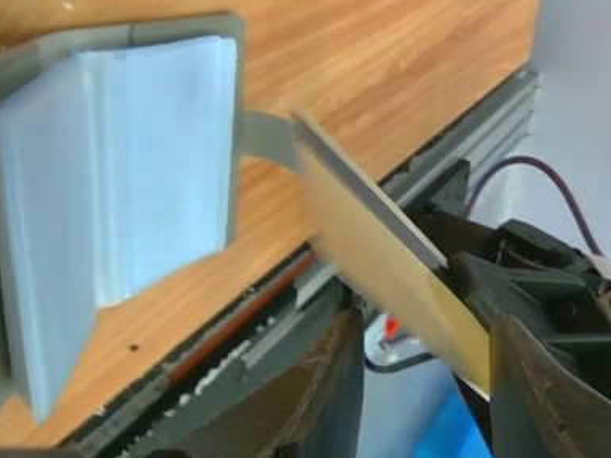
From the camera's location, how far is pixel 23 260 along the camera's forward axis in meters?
0.19

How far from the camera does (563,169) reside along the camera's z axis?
76.4cm

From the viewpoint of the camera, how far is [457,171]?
57.3cm

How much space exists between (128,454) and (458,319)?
0.21 m

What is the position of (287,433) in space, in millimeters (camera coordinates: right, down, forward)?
(-2, 25, 84)

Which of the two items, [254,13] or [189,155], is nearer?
[189,155]

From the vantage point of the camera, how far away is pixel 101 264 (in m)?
0.26

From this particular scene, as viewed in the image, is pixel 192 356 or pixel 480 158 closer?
pixel 192 356

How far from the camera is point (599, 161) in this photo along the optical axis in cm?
73.1

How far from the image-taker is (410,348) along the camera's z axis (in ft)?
2.05

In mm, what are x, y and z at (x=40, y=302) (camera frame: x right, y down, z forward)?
(-71, 20, 203)

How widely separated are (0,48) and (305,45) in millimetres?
156

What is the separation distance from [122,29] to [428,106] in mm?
293

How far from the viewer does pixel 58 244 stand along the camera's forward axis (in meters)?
0.21

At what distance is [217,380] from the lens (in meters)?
0.38

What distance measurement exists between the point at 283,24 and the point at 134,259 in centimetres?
12.6

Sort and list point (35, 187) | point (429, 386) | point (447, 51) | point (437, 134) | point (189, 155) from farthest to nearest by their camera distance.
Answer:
point (429, 386)
point (437, 134)
point (447, 51)
point (189, 155)
point (35, 187)

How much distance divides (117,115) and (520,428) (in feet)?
0.61

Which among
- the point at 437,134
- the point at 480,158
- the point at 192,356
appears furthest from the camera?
the point at 480,158

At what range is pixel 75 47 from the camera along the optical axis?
229mm

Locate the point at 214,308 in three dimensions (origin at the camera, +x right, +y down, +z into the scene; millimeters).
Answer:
(-43, 39, 350)

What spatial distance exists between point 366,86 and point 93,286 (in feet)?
0.69

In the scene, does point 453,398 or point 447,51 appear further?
point 453,398
